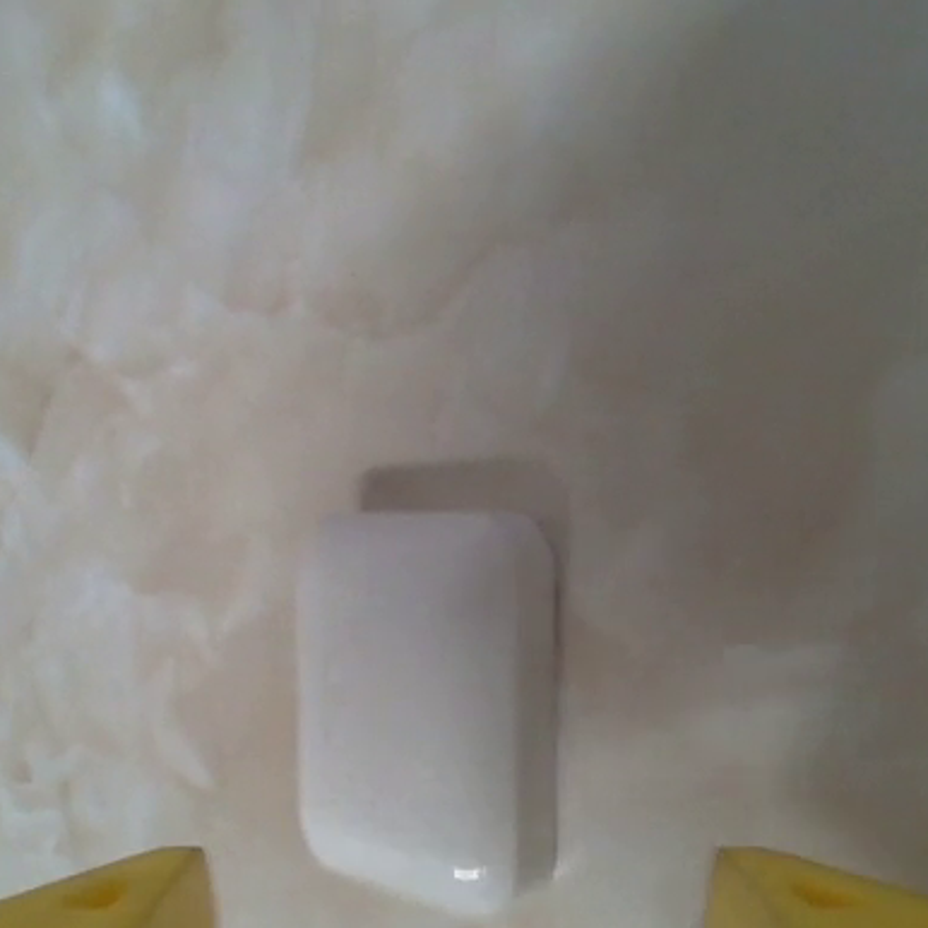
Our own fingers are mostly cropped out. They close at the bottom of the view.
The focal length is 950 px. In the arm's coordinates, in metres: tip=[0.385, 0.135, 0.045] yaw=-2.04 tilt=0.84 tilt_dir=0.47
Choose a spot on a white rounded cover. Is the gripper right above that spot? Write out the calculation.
White rounded cover: at (424, 698)
Spot straight below the gripper: (630, 824)
Error right in the picture: about -0.023 m
Error up in the picture: about 0.015 m
Picture right, in the arm's axes = (cos(yaw), sin(yaw)) = (cos(-2.04), sin(-2.04)) = (-0.452, -0.892)
Picture up, in the arm's axes = (-sin(yaw), cos(yaw)) = (0.892, -0.452)
Move = error right * picture right + error up * picture up = -0.023 * (-0.452, -0.892) + 0.015 * (0.892, -0.452) = (0.024, 0.014) m
New position = tip + move = (0.385, 0.135) + (0.024, 0.014) = (0.409, 0.149) m
Length of the move = sqrt(0.024^2 + 0.014^2) = 0.028 m
Lined up (within 0.02 m)? 0.028 >= 0.02, so no
